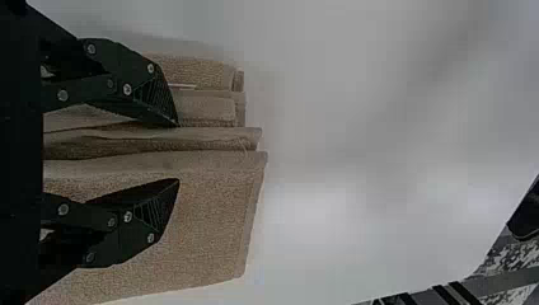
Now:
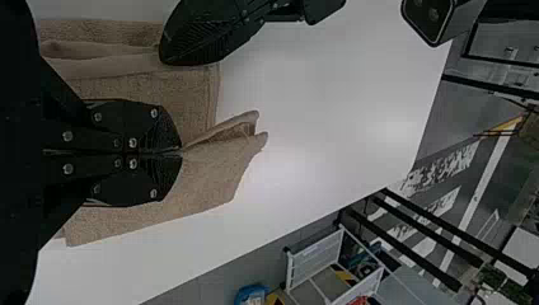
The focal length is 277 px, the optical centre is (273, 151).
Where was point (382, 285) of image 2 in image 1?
out of view
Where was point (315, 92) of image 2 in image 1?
[357, 155]
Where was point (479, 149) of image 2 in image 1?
out of view
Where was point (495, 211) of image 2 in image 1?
out of view
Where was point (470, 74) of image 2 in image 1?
out of view
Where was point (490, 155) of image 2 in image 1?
out of view
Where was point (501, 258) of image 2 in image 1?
out of view
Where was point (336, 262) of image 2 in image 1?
out of view
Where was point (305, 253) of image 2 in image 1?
out of view
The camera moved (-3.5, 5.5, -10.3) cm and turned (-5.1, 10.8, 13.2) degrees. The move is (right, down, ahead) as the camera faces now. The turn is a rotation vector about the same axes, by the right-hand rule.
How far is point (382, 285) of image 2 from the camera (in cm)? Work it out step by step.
In image 1: out of view, so can't triangulate
Depth ≈ 221.1 cm
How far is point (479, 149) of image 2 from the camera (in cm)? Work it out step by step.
In image 1: out of view, so can't triangulate
Depth ≈ 378.3 cm
